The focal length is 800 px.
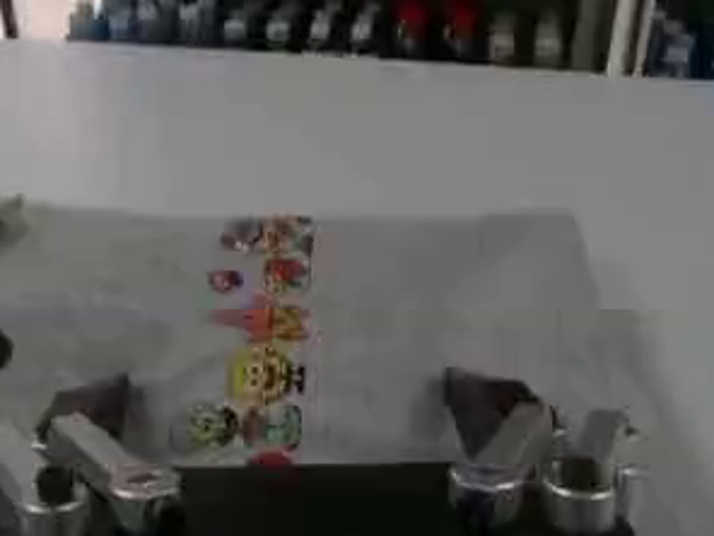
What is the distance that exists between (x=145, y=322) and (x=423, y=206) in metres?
0.14

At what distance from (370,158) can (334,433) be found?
191 mm

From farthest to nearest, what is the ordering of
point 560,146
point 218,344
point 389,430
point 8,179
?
1. point 560,146
2. point 8,179
3. point 218,344
4. point 389,430

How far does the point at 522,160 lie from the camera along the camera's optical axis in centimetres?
40.3

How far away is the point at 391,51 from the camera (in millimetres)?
1276

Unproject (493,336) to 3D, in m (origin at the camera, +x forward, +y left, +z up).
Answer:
(0.280, -0.045, -0.023)

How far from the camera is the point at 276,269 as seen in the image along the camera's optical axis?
12.19 inches

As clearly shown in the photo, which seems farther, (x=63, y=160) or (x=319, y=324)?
(x=63, y=160)

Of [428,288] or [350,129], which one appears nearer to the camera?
[428,288]

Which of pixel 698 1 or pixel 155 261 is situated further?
pixel 698 1

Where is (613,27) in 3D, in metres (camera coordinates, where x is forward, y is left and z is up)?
(1.104, -0.344, 0.325)

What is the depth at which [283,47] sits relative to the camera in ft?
4.25

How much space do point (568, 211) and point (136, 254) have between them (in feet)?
0.61

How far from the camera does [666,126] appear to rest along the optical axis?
444 millimetres

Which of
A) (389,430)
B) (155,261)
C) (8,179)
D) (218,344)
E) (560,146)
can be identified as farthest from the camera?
(560,146)

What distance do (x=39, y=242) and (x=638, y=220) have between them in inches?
10.04

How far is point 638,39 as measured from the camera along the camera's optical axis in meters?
1.11

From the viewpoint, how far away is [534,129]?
0.44 meters

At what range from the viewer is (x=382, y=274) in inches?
12.11

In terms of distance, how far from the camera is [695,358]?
282 mm

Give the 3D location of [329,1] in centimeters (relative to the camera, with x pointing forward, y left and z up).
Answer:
(140.7, 5.2, 47.5)

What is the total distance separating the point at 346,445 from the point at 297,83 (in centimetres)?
30.4

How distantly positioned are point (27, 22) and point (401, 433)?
2.11 metres
